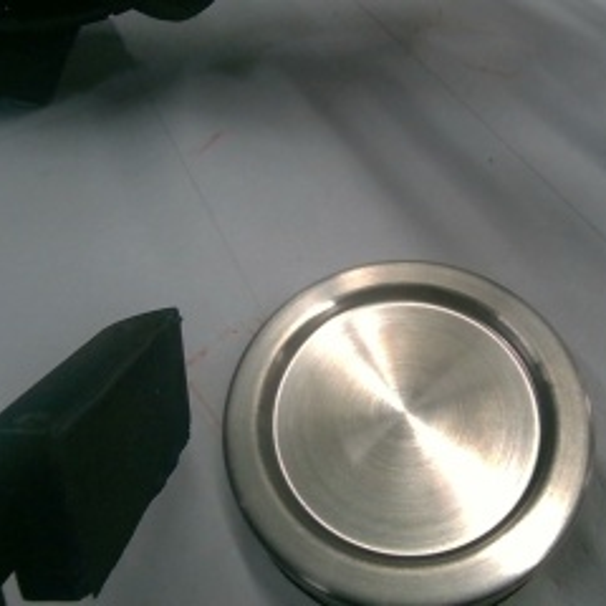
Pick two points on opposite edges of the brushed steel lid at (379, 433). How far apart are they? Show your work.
Physical size ≈ 6.9 cm
Opposite edges: (225, 433), (589, 433)
Size in pixels = 589 − 225 = 364 px
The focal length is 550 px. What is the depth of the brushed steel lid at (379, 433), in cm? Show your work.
Distance = focal length × physical size ÷ size in pixels = 550 × 6.9 ÷ 364 = 10.4 cm
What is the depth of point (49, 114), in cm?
19.0
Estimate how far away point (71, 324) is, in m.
0.143
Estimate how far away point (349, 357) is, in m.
0.114
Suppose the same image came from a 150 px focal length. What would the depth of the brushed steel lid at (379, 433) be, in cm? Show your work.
Distance = focal length × physical size ÷ size in pixels = 150 × 6.9 ÷ 364 = 2.8 cm
